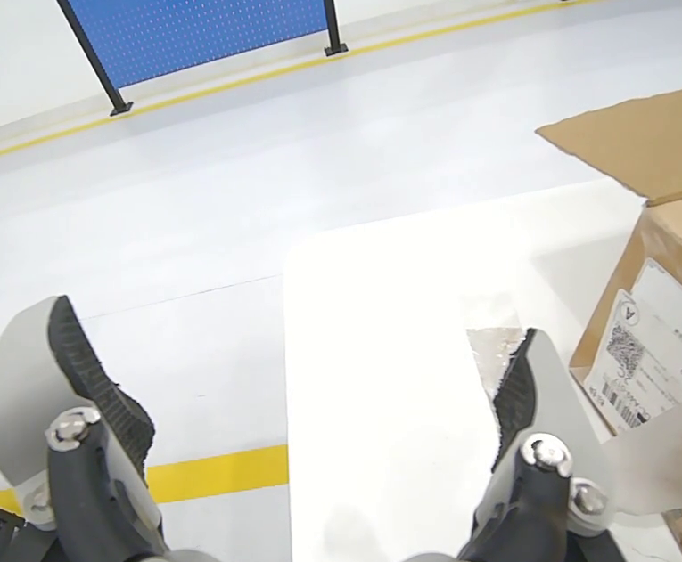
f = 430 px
What's the camera depth reading for pixel (542,114) (meters)? Digits only. 1.8
Pixel (572,286) is less than 1 metre from camera, true? Return a boolean. True
Camera distance of pixel (152,48) (meters)? Digits only. 2.5
i need the depth for pixel (616,99)
[meters] Digits only. 1.8
What's the z-distance of pixel (508,52) from the camera (meters)? Digits only. 2.3
Tell me how far into the scene pixel (324,68) sits, measured from the camera. [meters] Digits only. 2.6
If I drew a straight line from pixel (542,114) to pixel (303,275), how long would it be (meters)? Digits only. 1.8
Say the depth of pixel (303,275). [meters] Digits only. 0.5
